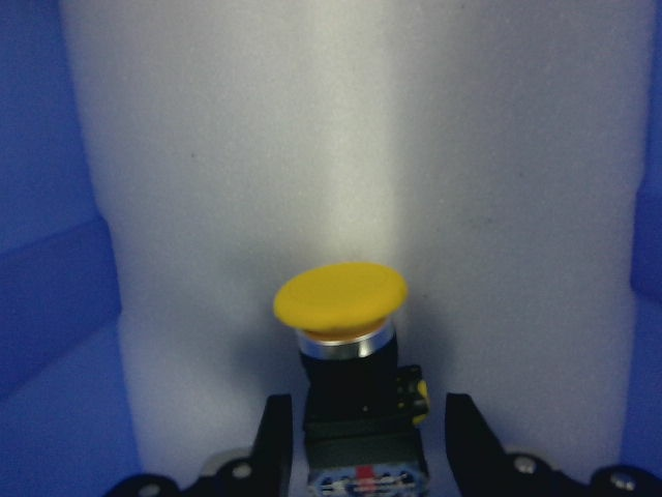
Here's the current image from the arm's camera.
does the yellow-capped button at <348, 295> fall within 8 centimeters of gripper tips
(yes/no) yes
